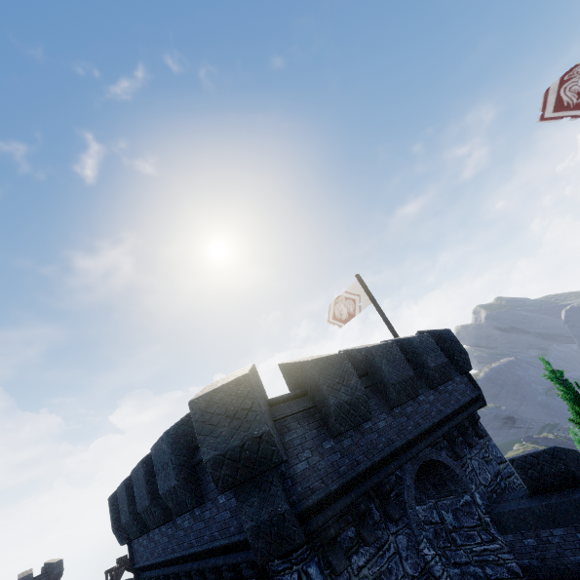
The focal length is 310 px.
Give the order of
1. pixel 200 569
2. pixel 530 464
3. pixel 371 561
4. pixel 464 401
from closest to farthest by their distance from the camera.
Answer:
pixel 371 561
pixel 200 569
pixel 530 464
pixel 464 401

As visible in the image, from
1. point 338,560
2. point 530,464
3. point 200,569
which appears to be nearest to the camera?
point 338,560

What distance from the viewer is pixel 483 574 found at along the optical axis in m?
8.83

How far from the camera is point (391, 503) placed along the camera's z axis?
7310 millimetres

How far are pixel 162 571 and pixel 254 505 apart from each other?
23.1ft

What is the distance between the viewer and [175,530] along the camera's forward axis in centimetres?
834

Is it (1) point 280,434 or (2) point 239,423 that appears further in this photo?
(1) point 280,434

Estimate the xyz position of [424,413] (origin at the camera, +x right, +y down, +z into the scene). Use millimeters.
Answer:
(4155, 3868, 9509)

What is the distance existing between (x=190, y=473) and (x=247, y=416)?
2.69 m

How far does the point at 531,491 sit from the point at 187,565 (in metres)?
9.61

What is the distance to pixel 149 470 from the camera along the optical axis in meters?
8.91

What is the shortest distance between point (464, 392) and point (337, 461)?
725 centimetres

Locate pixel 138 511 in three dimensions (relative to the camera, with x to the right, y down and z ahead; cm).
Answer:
(-453, 668, 916)

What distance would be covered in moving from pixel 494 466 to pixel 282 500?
357 inches

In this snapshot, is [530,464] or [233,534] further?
[530,464]

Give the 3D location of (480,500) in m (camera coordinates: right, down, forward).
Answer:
(5.57, 6.21, 8.94)

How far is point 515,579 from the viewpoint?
8252 millimetres

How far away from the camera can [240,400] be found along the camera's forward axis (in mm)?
6122

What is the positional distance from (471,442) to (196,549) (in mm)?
9026

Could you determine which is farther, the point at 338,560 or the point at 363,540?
the point at 363,540

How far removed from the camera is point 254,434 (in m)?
5.81

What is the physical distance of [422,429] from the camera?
892 cm

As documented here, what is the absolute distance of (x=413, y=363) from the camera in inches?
428
